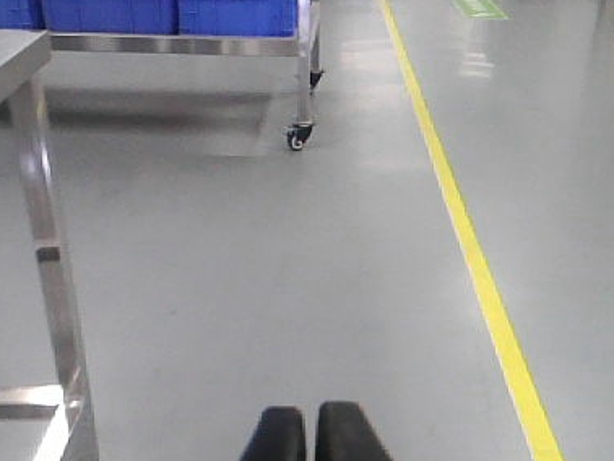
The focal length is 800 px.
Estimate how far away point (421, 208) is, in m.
2.451
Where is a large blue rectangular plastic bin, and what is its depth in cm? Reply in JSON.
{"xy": [215, 5], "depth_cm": 274.0}
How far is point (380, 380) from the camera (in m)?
1.679
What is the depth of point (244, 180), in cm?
262.8
